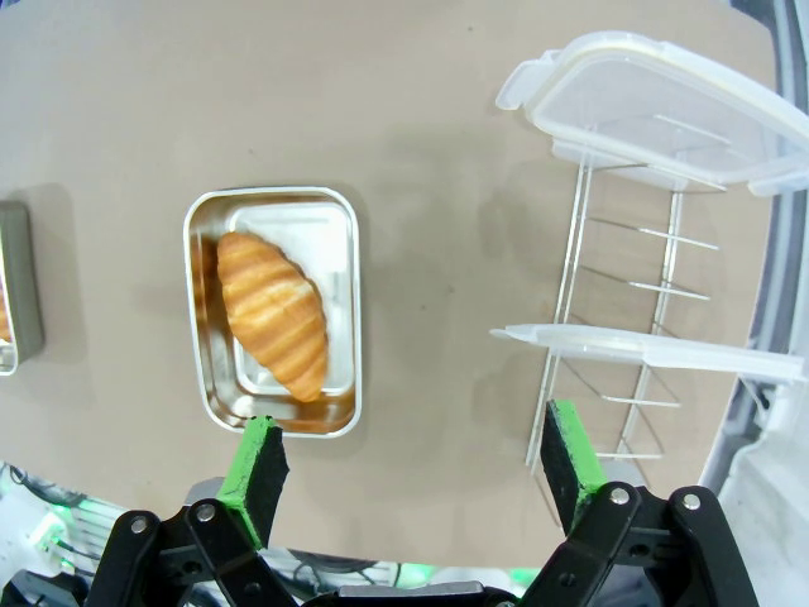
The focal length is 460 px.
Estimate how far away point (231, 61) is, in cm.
31.9
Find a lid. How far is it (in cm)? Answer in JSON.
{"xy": [633, 101], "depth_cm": 22.3}
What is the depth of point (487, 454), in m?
0.401
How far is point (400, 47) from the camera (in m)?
0.315
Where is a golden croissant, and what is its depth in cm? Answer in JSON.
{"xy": [273, 306], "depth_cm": 32.6}
